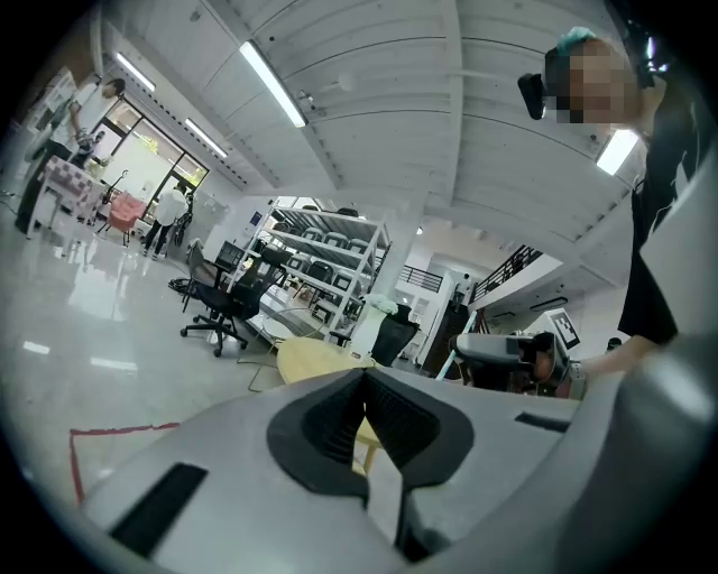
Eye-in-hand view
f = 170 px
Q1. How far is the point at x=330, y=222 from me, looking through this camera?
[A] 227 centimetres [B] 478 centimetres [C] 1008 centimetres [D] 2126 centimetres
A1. A

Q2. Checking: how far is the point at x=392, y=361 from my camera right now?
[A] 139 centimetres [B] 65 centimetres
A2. A

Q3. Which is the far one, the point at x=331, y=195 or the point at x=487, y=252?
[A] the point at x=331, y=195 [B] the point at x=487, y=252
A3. B

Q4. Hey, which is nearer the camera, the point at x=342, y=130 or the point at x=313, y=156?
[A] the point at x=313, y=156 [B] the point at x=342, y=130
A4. B

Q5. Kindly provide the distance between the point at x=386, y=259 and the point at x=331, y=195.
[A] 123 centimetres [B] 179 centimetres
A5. B

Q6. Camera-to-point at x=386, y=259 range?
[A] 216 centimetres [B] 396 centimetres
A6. A

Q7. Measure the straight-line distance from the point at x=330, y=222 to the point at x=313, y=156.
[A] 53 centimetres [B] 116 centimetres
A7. B

